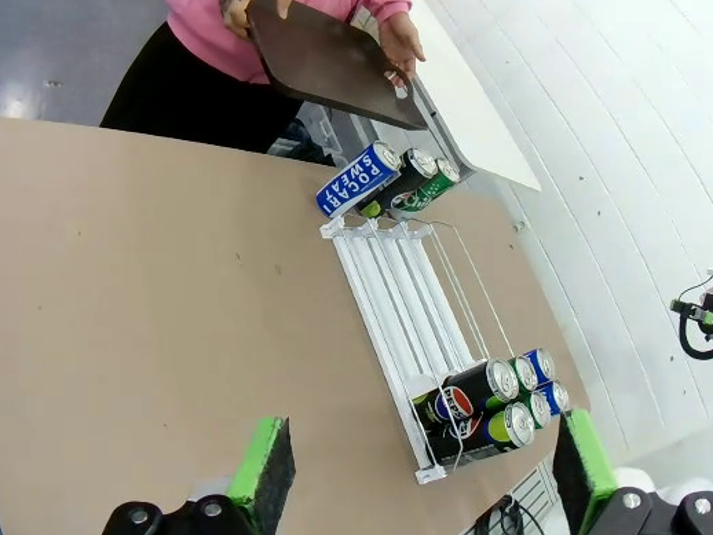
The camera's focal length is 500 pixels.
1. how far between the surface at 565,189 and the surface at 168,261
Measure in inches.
73.1
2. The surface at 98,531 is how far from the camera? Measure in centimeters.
33.4
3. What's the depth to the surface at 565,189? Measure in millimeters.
1980
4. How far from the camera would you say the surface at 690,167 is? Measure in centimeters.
159.3
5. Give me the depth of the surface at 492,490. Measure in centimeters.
69.5
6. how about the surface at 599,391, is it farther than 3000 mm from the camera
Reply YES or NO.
NO
